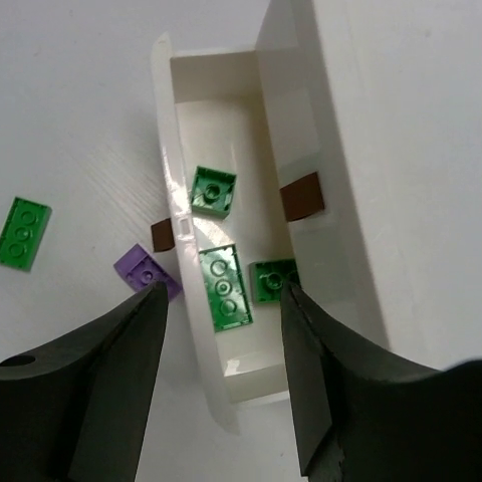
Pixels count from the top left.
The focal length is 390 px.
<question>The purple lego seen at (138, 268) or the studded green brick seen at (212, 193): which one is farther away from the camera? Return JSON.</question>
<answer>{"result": "purple lego"}</answer>
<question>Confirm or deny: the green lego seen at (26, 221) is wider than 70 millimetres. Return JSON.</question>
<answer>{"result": false}</answer>
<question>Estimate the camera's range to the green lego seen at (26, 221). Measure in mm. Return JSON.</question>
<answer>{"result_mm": 370}</answer>
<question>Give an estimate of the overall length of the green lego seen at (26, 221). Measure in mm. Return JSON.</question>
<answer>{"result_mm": 64}</answer>
